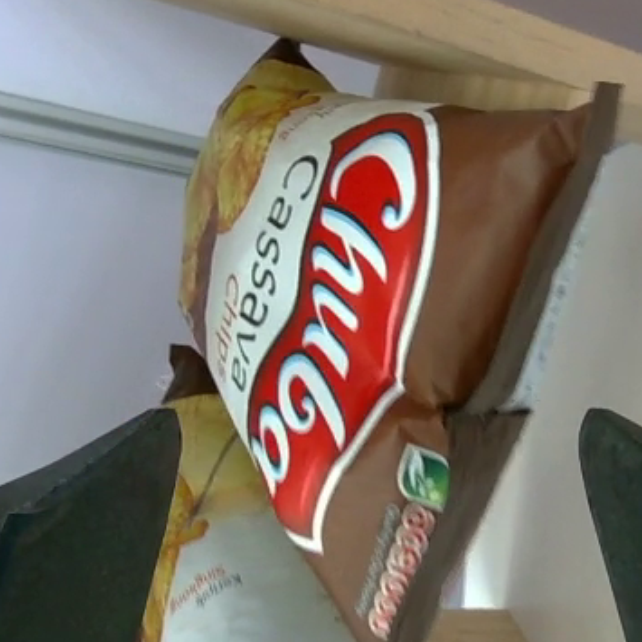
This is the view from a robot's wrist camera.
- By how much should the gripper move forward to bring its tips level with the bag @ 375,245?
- 6.4 cm along the approach axis.
